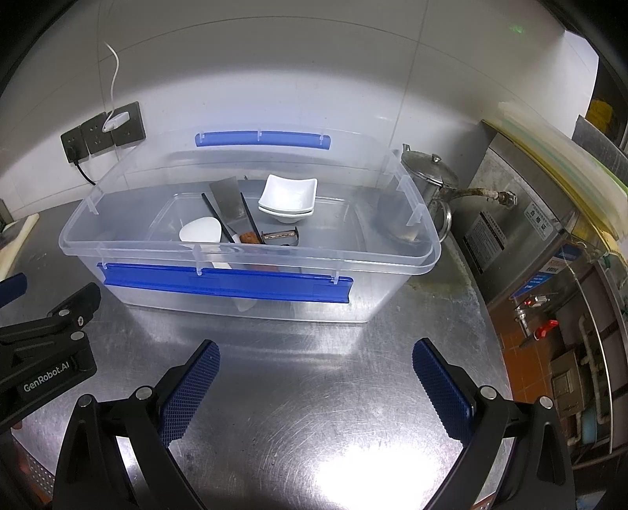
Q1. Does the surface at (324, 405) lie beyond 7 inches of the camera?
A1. Yes

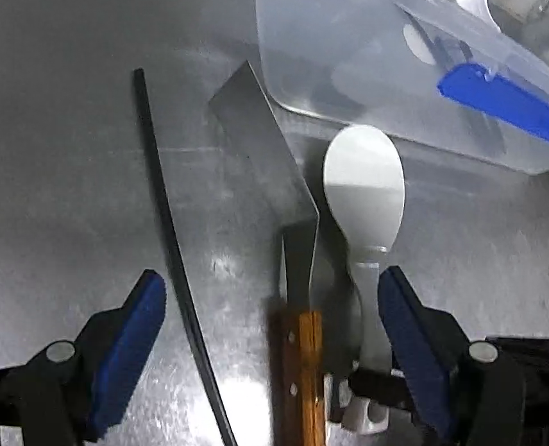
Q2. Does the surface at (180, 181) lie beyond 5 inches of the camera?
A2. Yes

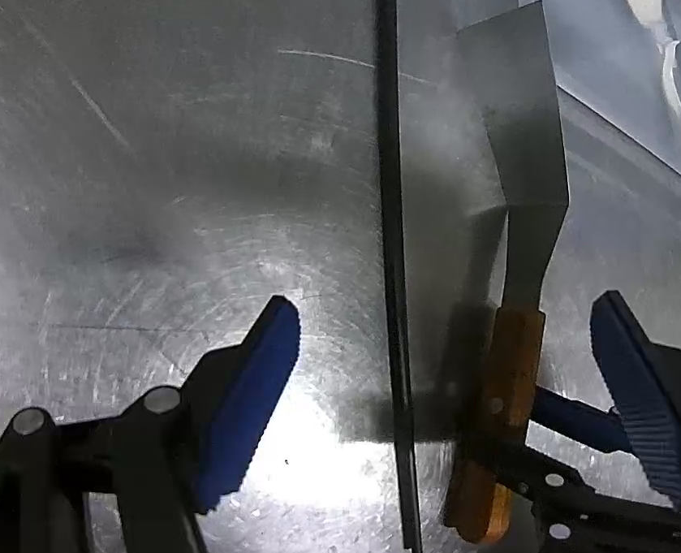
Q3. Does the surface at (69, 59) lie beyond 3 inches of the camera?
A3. Yes

